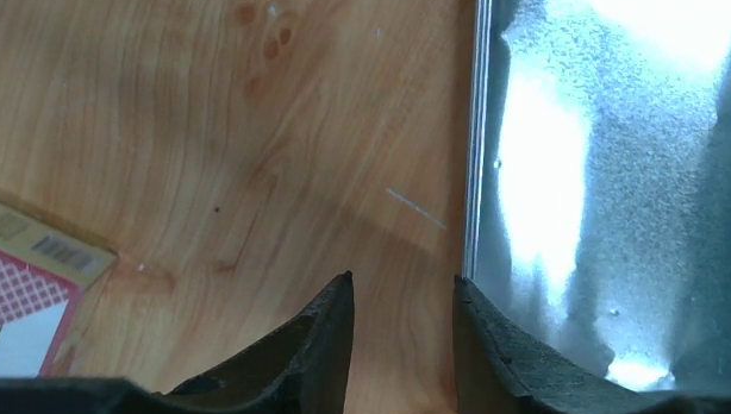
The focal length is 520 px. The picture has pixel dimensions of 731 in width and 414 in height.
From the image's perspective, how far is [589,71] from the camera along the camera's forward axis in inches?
5.54

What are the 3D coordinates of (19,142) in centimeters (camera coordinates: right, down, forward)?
(-10.1, -1.9, 15.9)

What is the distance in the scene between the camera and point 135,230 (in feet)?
0.551

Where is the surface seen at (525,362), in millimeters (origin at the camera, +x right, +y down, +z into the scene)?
(27, 26, 83)

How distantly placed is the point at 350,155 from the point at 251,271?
52 millimetres

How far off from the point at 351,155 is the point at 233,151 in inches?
1.37

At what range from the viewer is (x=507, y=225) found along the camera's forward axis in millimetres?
160

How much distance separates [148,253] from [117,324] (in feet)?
0.104

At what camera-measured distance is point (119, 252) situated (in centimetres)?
17.1

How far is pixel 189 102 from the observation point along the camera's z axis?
15.1 cm

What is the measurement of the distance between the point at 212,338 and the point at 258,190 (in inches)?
2.34

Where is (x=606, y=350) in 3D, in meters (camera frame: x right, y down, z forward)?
(0.087, 0.052, 0.176)

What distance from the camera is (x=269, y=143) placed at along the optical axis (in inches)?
6.09

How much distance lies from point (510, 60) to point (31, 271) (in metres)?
0.147

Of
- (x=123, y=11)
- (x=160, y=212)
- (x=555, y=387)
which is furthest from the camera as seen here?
(x=160, y=212)

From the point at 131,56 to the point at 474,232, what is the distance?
11.1 centimetres

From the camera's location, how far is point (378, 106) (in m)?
0.149

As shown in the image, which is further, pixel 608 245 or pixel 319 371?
pixel 608 245

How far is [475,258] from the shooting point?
0.165 m

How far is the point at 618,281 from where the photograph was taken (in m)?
0.166

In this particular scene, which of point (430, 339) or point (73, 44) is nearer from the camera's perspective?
point (73, 44)

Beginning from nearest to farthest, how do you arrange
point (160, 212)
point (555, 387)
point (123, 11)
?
point (555, 387), point (123, 11), point (160, 212)

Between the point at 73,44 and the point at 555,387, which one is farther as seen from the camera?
the point at 73,44
